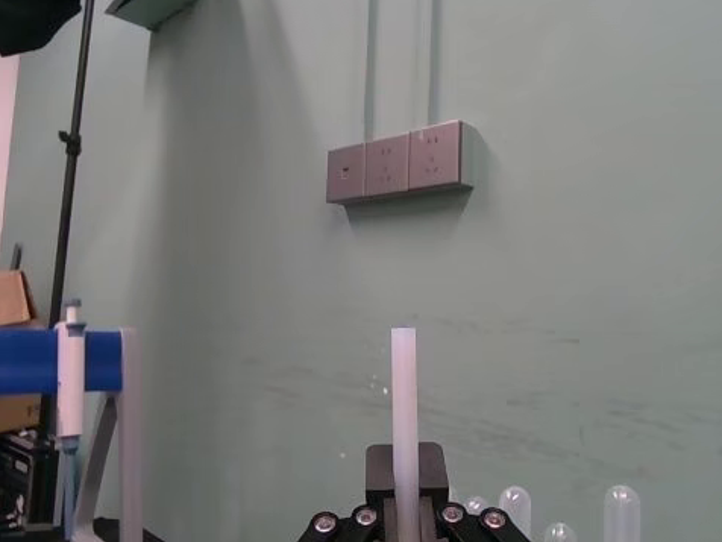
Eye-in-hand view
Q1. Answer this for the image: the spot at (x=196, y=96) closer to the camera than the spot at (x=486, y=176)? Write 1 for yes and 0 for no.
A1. 0

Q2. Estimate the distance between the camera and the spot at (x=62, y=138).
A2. 1.124 metres

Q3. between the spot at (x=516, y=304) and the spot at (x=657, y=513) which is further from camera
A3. the spot at (x=516, y=304)

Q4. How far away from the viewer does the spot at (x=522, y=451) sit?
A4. 0.740 metres

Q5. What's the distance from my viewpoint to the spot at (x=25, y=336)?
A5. 0.637 metres

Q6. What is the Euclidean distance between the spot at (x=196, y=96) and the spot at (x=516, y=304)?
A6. 0.974 metres

